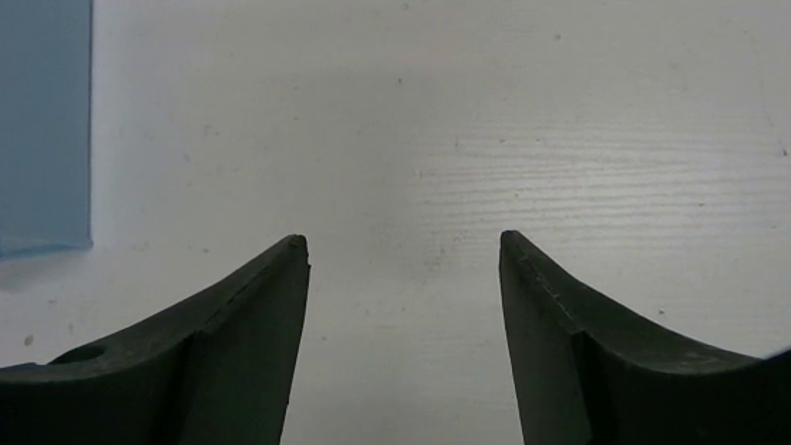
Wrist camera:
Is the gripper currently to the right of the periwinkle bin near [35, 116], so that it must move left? Yes.
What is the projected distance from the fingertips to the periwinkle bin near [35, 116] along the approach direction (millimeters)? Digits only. 119
